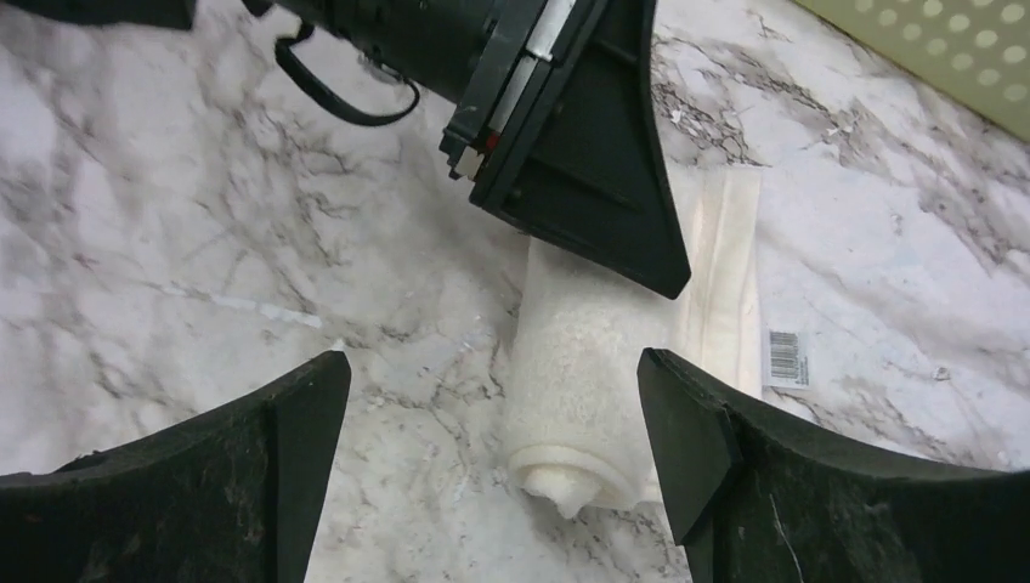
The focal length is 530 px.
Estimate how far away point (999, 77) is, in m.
0.269
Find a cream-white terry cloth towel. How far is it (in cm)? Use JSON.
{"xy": [595, 318], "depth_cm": 20.1}
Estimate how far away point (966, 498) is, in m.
0.045
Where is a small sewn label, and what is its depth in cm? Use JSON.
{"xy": [785, 343], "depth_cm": 25.3}
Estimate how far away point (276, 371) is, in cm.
25.7
